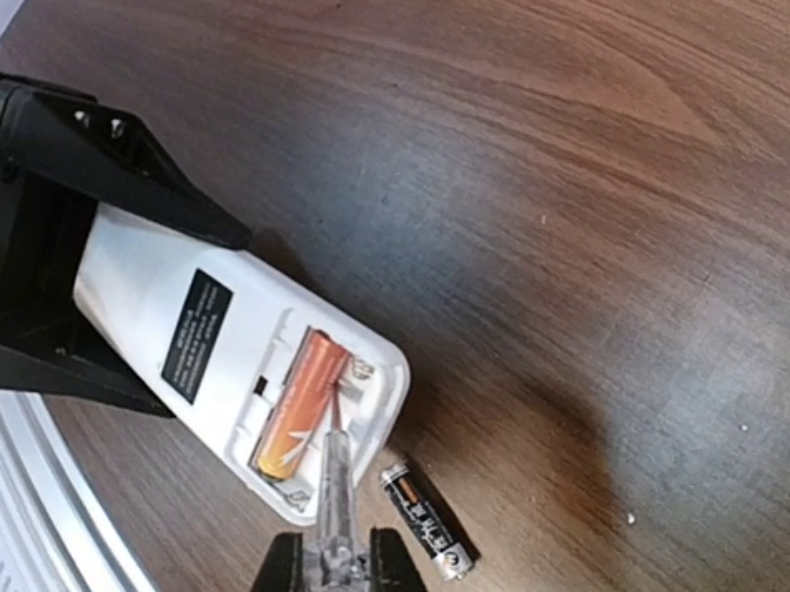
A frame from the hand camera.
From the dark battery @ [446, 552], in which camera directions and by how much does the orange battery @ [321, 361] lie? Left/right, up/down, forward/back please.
3.8 centimeters to the left; 6.5 centimeters up; 1.6 centimeters back
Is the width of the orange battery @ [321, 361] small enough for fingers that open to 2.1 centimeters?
Yes
